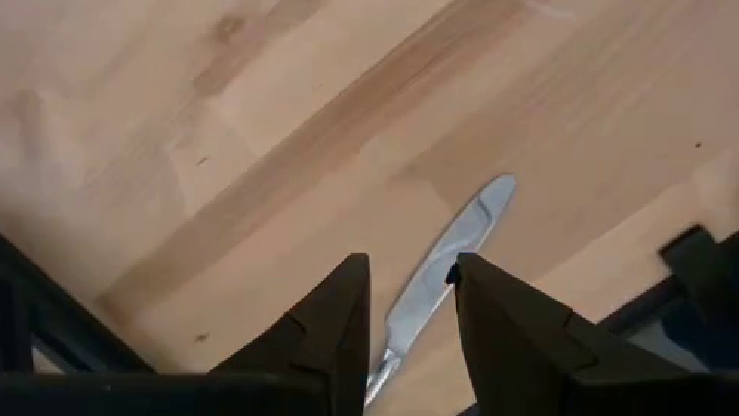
depth difference (the point at (292, 252) farther than the point at (136, 70)) = 3.3 cm.
the point at (499, 82) z distance from camera = 22.2 cm.
camera depth of the point at (99, 212) = 23.4 cm.
